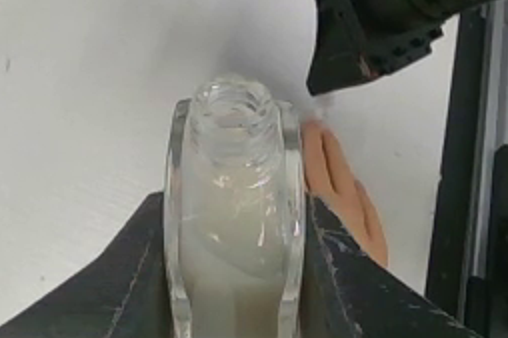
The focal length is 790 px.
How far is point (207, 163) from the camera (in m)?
0.12
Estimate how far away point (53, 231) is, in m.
0.50
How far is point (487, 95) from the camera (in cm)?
71.6
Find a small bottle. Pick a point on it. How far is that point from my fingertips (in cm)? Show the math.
Where the fingertips would meet: at (237, 210), depth ≈ 14.9 cm
Small bottle: at (235, 169), depth ≈ 11.9 cm
Forward = object depth - fingertip depth = 11.9 - 14.9 = -3.0 cm
Right of the fingertips ≈ 0.0 cm
Down from the fingertips ≈ -1.0 cm
Distance = √(forward² + right² + down²) = √((-3.0)² + 0.0² + (-1.0)²) = 3.2 cm
